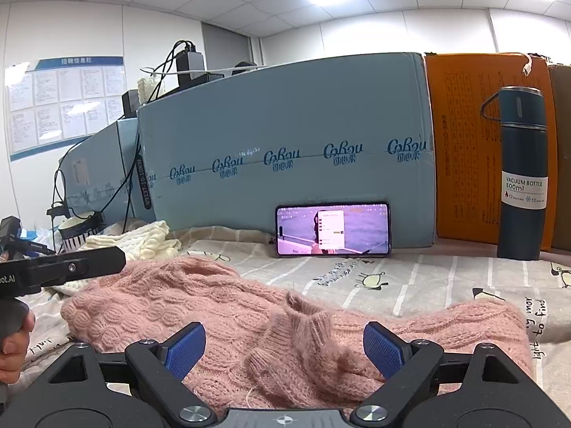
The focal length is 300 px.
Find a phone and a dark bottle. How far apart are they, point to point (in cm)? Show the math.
Phone: at (336, 229), depth ≈ 39.8 cm
Dark bottle: at (524, 123), depth ≈ 22.6 cm
Offset across the image ≈ 22.3 cm
Depth offset = 39.8 - 22.6 = 17.2 cm
Distance = √(offset across the image² + depth offset²) = √(22.3² + 17.2²) = 28.2 cm
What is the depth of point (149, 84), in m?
0.511
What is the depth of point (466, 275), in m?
0.287
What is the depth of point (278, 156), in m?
0.403
